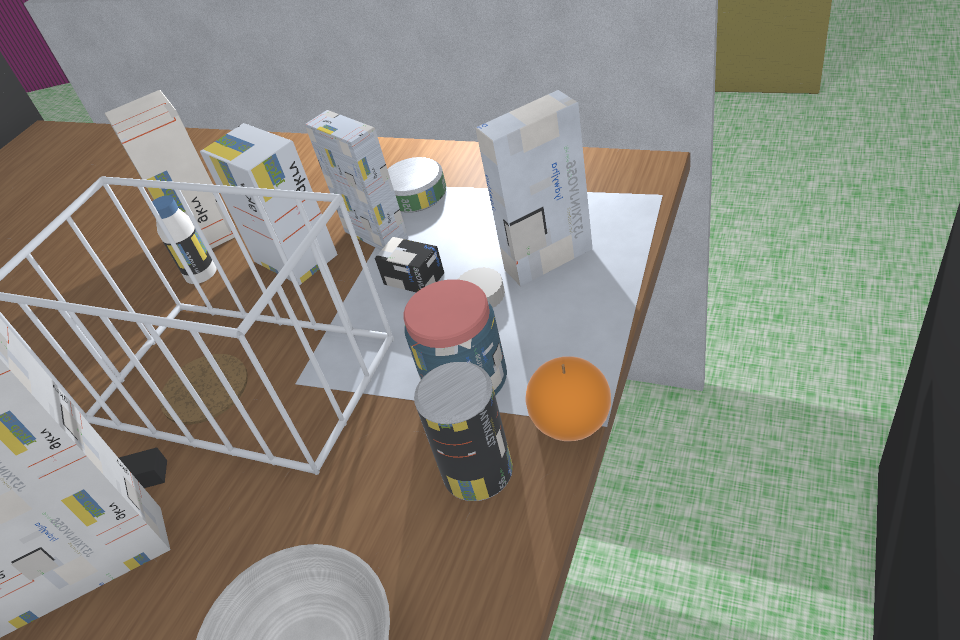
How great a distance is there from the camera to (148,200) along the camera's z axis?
844 mm

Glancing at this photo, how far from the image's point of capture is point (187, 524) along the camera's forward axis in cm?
74.8

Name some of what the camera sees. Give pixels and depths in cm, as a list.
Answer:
- coaster (204,388): 86.9 cm
- bottle (184,240): 97.1 cm

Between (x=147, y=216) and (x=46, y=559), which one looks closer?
(x=46, y=559)

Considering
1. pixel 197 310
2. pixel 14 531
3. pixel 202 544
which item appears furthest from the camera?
pixel 197 310

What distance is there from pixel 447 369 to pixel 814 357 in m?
1.117

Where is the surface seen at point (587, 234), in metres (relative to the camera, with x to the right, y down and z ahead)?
(0.124, -0.099, 0.908)

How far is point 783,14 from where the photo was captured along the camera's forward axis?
81.38 inches

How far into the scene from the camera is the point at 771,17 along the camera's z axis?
208.3 centimetres

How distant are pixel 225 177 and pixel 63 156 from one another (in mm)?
607

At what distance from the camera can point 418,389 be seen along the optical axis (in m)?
0.653

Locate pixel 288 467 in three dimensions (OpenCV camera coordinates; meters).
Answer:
(-0.187, 0.144, 0.769)

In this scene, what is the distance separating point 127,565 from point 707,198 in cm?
93.3

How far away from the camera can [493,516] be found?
2.283 ft

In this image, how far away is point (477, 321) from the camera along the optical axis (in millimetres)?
722

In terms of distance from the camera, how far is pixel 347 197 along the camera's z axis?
0.967m

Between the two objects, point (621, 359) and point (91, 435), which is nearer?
point (91, 435)

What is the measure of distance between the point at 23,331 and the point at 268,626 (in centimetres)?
59.4
